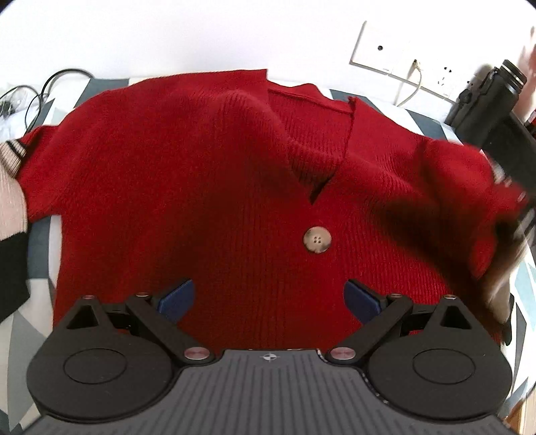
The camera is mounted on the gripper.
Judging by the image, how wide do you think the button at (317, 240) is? ~0.025 meters
